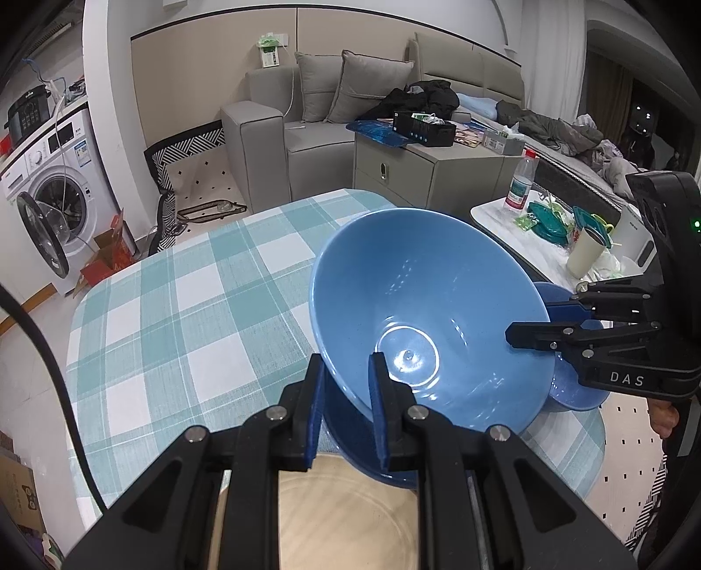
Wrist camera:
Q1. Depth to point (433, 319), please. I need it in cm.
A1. The camera is 21.7 centimetres from point (433, 319).

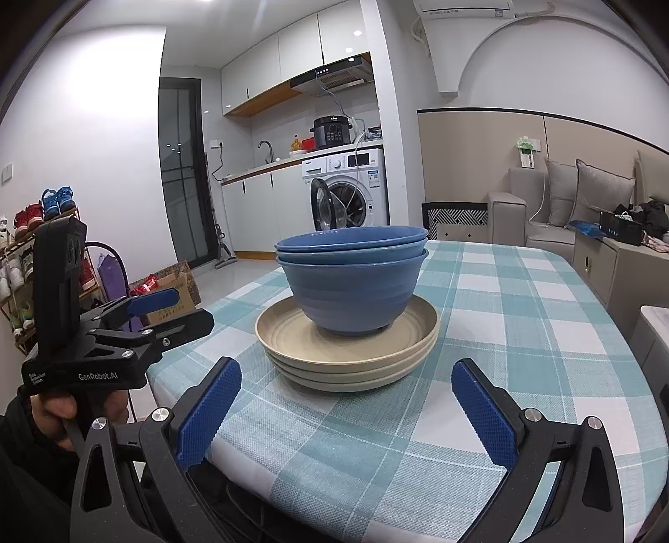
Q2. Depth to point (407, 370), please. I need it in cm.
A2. The camera is 20.6 centimetres from point (407, 370).

